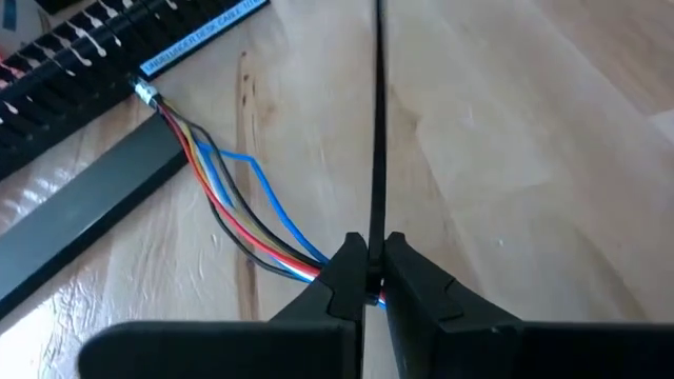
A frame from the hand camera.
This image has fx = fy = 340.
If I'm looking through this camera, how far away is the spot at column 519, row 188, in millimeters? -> Approx. 141 mm
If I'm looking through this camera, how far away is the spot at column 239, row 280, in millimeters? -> Approx. 159 mm
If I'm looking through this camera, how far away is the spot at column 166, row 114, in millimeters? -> Approx. 220 mm
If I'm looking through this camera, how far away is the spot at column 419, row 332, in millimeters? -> Approx. 65 mm
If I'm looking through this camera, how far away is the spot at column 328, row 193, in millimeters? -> Approx. 168 mm
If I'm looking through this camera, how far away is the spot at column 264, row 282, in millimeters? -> Approx. 155 mm
